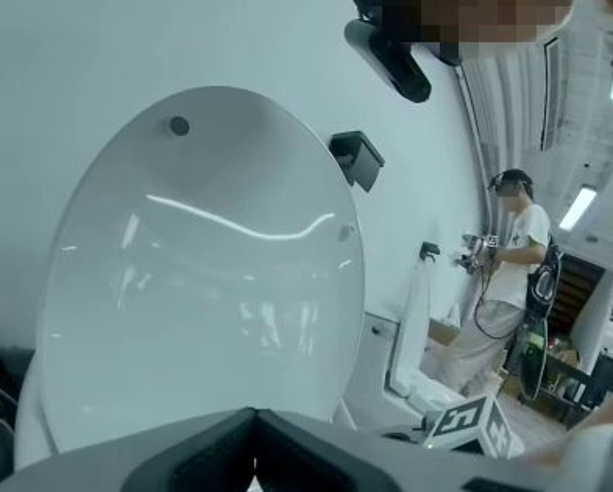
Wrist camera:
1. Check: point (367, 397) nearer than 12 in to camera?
no
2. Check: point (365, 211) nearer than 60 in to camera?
yes
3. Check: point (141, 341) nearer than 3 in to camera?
no
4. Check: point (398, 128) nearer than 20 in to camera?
no
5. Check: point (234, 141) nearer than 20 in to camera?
yes
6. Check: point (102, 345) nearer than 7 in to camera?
yes
